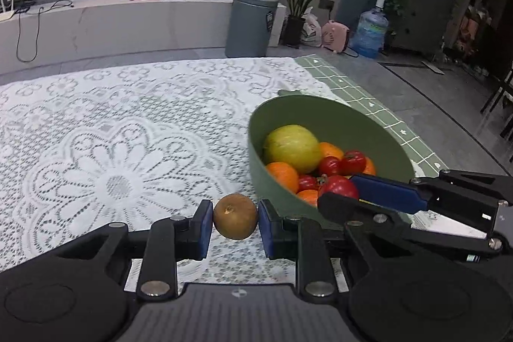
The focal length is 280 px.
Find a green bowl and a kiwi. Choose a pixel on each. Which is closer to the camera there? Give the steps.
Green bowl: pixel (331, 115), depth: about 36.1 cm
Kiwi: pixel (235, 216), depth: about 14.1 cm
Depths: 14.1 < 36.1
Answer: kiwi
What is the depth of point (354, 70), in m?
1.897
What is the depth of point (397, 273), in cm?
6.0
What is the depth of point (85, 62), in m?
1.336
